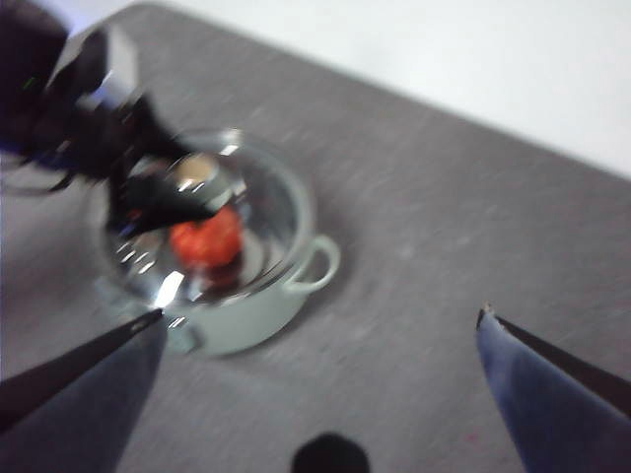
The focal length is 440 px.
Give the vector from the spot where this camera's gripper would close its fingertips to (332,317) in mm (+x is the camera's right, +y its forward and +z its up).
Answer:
(12, 421, -78)

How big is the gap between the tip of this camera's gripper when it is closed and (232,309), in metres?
0.303

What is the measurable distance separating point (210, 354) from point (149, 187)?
0.197m

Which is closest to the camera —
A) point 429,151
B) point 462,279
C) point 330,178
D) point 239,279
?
point 239,279

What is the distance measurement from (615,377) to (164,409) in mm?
476

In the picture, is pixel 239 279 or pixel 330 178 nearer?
pixel 239 279

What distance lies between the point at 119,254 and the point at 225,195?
0.132m

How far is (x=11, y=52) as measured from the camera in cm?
28.8

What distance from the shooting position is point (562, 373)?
0.304ft

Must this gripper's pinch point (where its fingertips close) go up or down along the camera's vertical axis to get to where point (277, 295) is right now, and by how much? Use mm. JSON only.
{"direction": "down", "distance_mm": 35}

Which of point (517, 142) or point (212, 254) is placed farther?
point (517, 142)

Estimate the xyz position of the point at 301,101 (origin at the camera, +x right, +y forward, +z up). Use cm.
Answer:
(-4.0, 80.2, 24.2)

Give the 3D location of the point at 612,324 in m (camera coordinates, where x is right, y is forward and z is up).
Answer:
(0.372, 0.574, -0.116)

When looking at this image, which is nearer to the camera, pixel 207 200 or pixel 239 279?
pixel 207 200

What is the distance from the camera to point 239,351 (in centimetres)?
52.1

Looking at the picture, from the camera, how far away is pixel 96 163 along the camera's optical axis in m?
0.365

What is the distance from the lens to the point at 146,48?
0.865m

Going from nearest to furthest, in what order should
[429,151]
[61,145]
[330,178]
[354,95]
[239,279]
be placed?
[61,145] < [239,279] < [330,178] < [429,151] < [354,95]

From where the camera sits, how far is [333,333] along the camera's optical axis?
54.2 centimetres

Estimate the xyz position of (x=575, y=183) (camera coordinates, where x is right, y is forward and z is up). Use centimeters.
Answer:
(40.5, 71.9, 8.3)

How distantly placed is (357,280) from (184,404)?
9.99 inches

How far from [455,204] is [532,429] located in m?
0.601

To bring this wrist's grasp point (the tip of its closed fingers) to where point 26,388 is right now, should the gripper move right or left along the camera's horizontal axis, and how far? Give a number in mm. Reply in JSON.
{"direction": "left", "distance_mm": 54}

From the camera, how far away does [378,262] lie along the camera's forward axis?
0.607 meters

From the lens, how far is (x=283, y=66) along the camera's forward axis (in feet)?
2.832

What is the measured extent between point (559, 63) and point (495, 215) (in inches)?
9.67

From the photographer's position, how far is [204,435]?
46.6 cm
